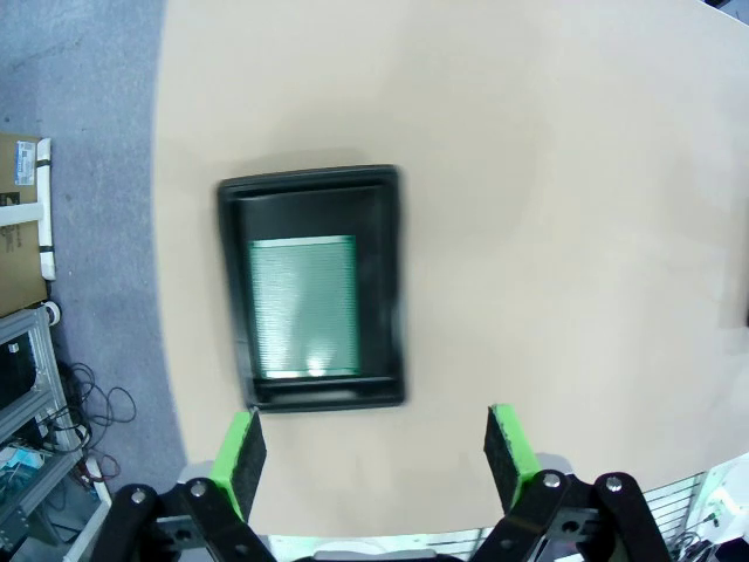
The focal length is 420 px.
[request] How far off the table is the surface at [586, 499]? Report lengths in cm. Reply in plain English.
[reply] Its height is 25.9 centimeters.
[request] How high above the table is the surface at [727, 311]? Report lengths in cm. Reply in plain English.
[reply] It's 0.0 centimeters up.
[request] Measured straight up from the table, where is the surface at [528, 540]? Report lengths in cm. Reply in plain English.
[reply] Its height is 27.1 centimeters.
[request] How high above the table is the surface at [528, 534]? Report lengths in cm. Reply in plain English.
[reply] It's 26.9 centimeters up.
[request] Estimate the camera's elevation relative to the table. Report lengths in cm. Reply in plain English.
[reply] The camera is at 33.1 centimeters.
